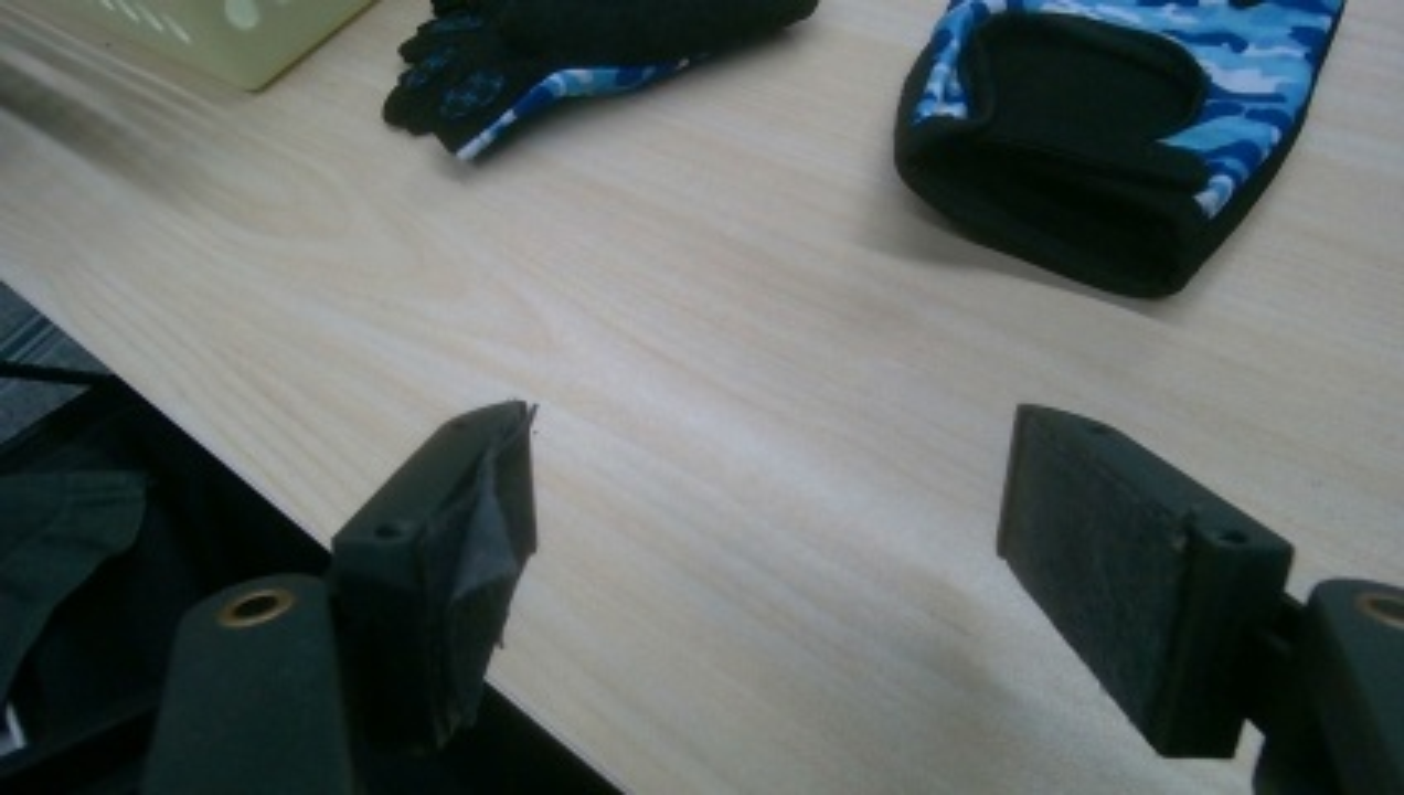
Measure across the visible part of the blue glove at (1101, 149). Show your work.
True span ≈ 8.4 cm
Edges: (895, 149), (1289, 149)
Span in the image = 1289 − 895 = 394 px
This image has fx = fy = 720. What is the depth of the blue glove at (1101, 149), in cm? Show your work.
Distance = focal length × true span ÷ span in the image = 720 × 8.4 ÷ 394 = 15.4 cm
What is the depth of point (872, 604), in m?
0.129
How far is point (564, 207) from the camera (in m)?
0.188
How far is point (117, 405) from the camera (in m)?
0.323
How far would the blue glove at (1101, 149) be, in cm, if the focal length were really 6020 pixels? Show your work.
Distance = focal length × true span ÷ span in the image = 6020 × 8.4 ÷ 394 = 128.3 cm
